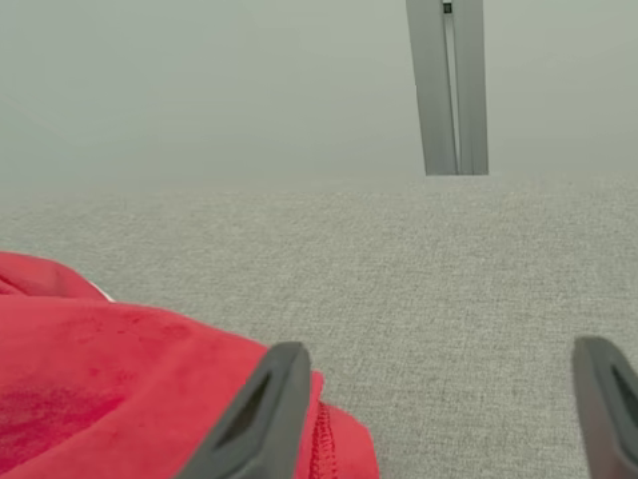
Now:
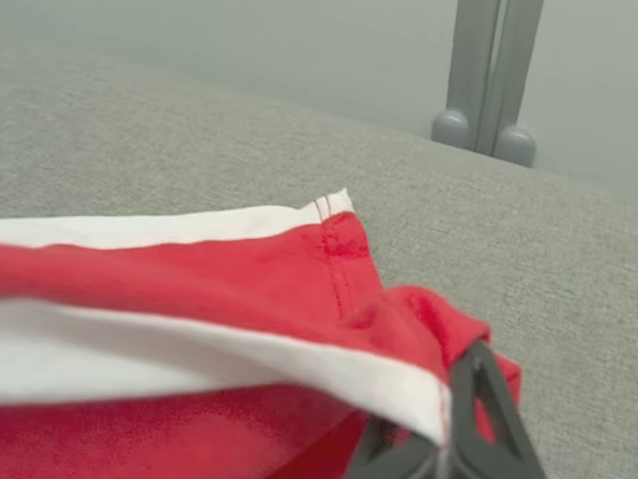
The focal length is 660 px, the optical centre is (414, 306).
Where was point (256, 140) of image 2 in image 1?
[297, 195]
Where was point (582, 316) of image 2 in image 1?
[586, 235]
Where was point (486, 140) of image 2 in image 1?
hidden
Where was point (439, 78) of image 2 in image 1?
[415, 153]
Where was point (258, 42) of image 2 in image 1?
[256, 165]
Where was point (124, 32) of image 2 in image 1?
[139, 188]
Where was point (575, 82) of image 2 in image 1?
[529, 125]
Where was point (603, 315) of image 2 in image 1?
[602, 231]
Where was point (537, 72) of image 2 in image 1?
[495, 127]
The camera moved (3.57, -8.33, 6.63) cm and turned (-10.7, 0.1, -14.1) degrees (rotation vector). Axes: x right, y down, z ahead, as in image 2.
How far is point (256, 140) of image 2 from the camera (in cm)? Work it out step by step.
In image 1: (297, 195)
Lens distortion: small
Without the rotation = (297, 195) rotated by (10.7, -0.1, 14.1) degrees = (337, 36)
Disparity in y = 36 - 140 = -104 px
Pixels from centre = 36 - 306 = -270 px
Depth = (focal length * move down - pixels from centre * move ahead) / disparity = (660 * (-8.33) - (-270) * 6.63) / (-104) = (-5497.8 - (-1790.1)) / (-104) = -3707.7 / (-104) = 35.7 cm
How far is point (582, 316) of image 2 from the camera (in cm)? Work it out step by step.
In image 1: (586, 235)
Lens distortion: small
Without the rotation = (586, 235) rotated by (10.7, -0.1, 14.1) degrees = (618, 154)
Disparity in y = 154 - 316 = -162 px
Pixels from centre = 154 - 306 = -152 px
Depth = (focal length * move down - pixels from centre * move ahead) / disparity = (660 * (-8.33) - (-152) * 6.63) / (-162) = (-5497.8 - (-1007.76)) / (-162) = -4490.04 / (-162) = 27.7 cm
